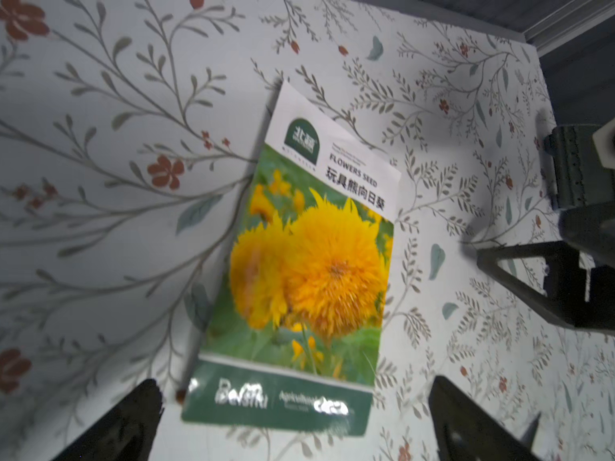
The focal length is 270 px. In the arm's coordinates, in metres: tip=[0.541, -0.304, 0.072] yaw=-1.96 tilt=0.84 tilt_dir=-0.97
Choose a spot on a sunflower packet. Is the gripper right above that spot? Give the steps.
Sunflower packet: at (288, 355)
Spot straight below the gripper: (244, 366)
Offset right in the image ≈ 0.025 m
Offset up in the image ≈ 0.002 m
Image right, in the arm's axes = (cos(yaw), sin(yaw)) = (cos(-1.96), sin(-1.96)) = (-0.379, -0.925)
Image up, in the arm's axes = (-sin(yaw), cos(yaw)) = (0.925, -0.379)
Move = offset right · image right + offset up · image up = 0.025 · (-0.379, -0.925) + 0.002 · (0.925, -0.379) = (-0.008, -0.024) m
New position = tip + move = (0.541, -0.304) + (-0.008, -0.024) = (0.533, -0.328) m
Distance to move = √((-0.008)² + (-0.024)²) = 0.025 m
Lined up (within 0.02 m)? 0.025 ≥ 0.02, so no
